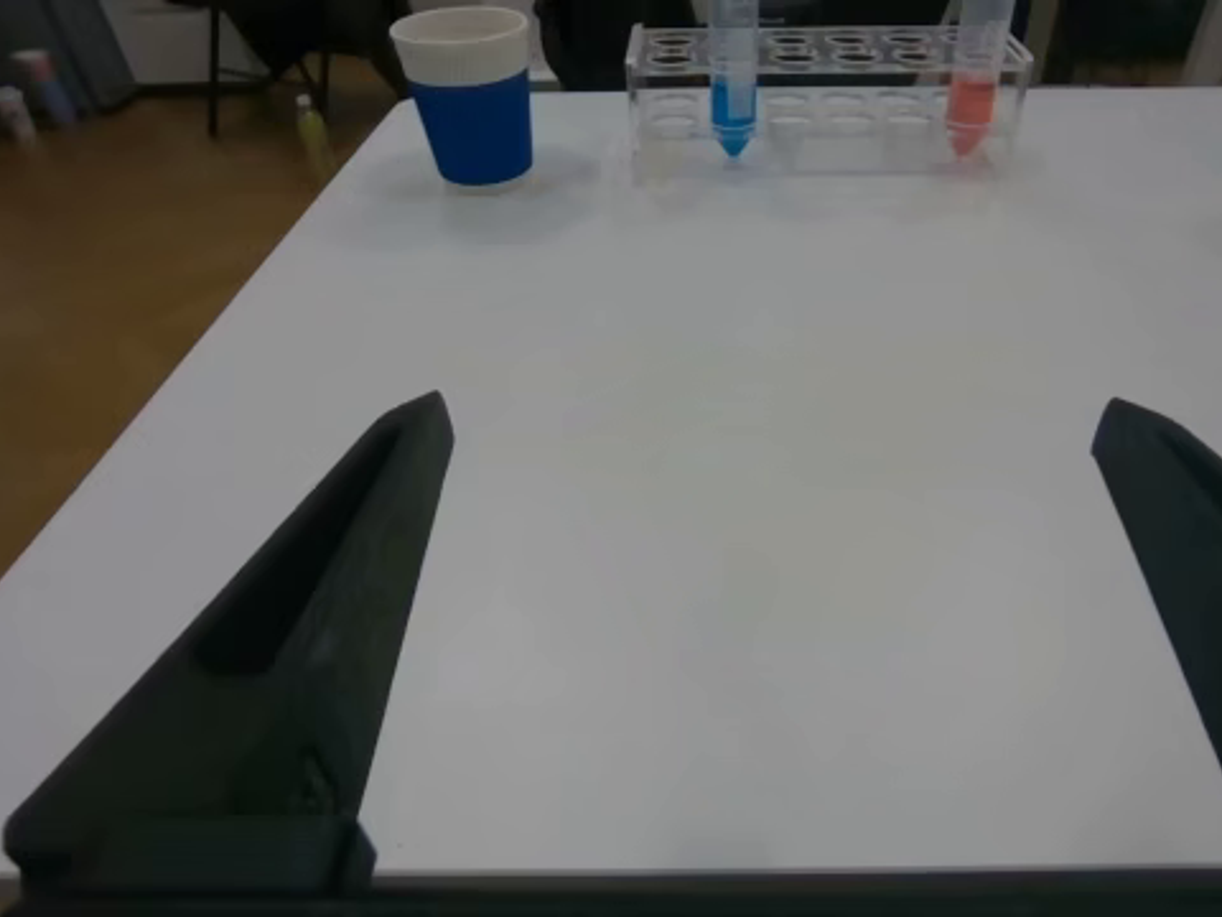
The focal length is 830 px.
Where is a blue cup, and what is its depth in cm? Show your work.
Pixel: (459, 47)
Endpoints: (415, 99), (527, 96)
Apparent span = sqrt((527 - 415)**2 + (99 - 96)**2) = 112 px
Physical span ~ 6.3 cm
Depth = focal length * physical span / apparent span = 830 * 6.3 / 112 = 46.7 cm
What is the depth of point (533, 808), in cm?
22.6
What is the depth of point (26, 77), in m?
2.459
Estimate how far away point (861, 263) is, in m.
0.439
